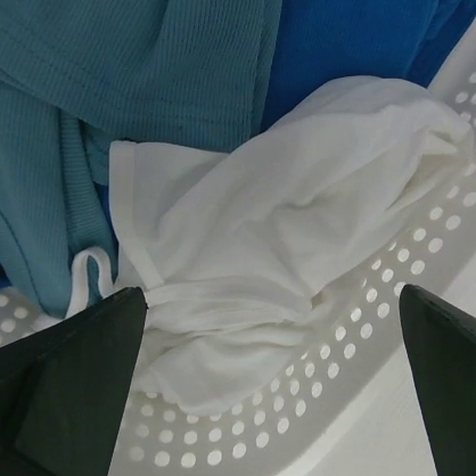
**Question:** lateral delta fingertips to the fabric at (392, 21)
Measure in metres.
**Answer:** Right 0.048 metres.

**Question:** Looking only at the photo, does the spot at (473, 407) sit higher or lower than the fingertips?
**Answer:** Lower.

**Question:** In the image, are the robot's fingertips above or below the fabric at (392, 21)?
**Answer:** Below.

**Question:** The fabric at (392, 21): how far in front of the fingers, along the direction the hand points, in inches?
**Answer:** About 4.0 inches.

